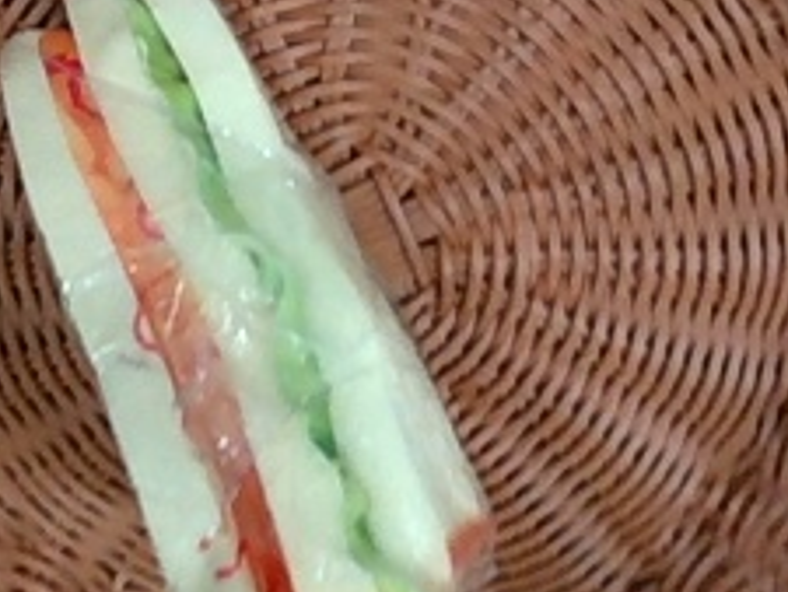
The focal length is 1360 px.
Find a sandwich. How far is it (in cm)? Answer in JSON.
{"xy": [302, 485], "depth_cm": 21.8}
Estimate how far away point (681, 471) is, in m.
0.32
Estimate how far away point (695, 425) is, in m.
0.31
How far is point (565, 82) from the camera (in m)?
0.29
